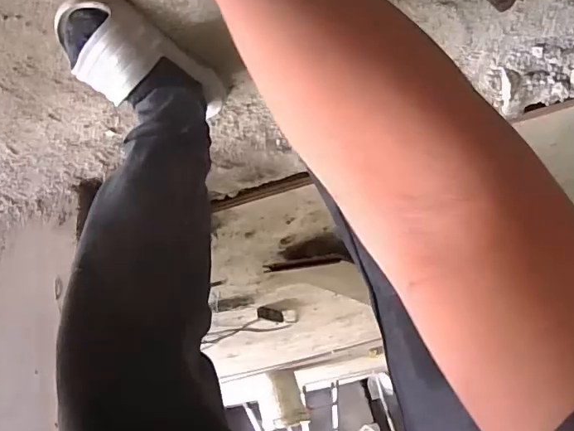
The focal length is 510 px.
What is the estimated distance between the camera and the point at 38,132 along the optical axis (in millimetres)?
745

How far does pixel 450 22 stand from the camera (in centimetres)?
68.3

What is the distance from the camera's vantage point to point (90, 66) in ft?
1.933

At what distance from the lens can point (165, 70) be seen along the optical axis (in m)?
0.615

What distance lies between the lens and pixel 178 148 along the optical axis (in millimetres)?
536

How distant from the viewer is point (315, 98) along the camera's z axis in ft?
0.736

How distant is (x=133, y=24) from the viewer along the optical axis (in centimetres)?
57.9

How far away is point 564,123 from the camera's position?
1.239 meters

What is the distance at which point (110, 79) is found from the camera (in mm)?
595
